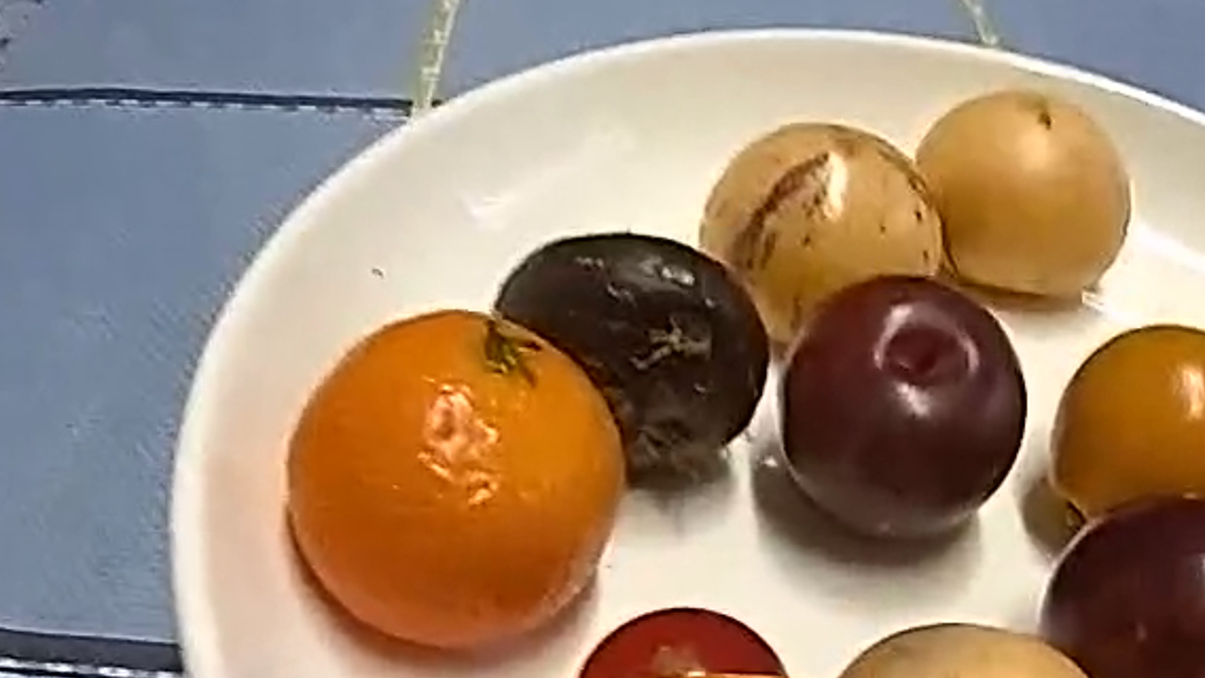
For a 3 inches opening, is the mandarin at (452, 473) narrow enough?
yes
the depth at the mandarin at (452, 473)?
It's about 6.4 inches away.
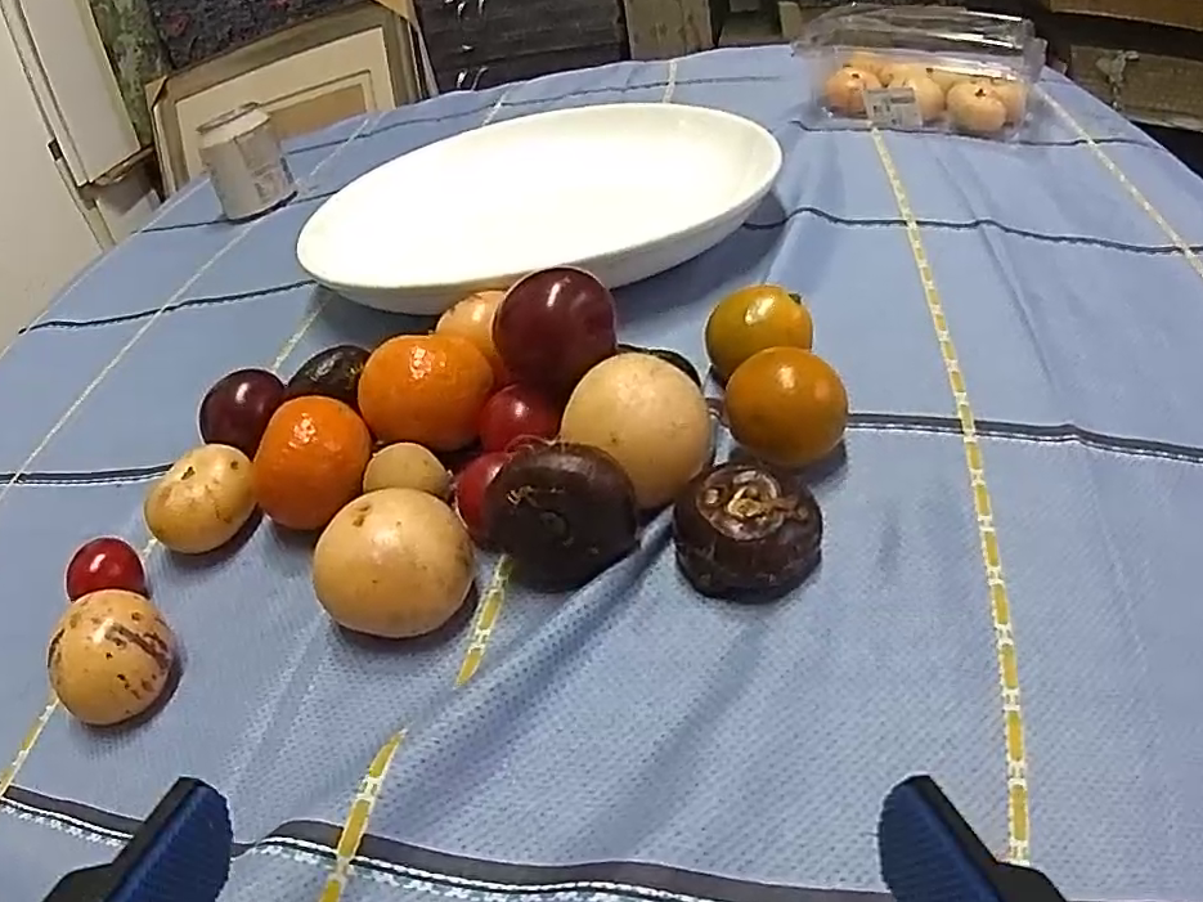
For a 3 inches opening, is the dark fruit at (561, 505) narrow enough?
yes
the depth at the can?
It's about 20.7 inches away.
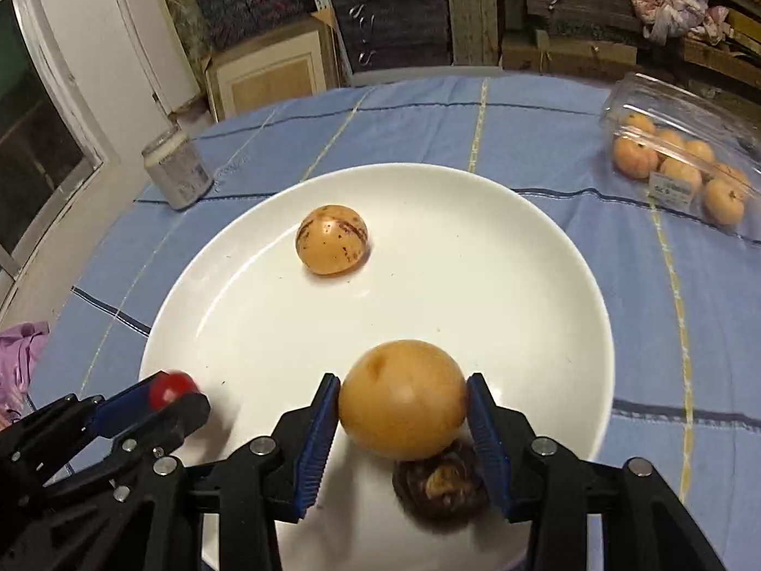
the depth at the small fruit at (635, 159)?
It's about 8.3 inches away.
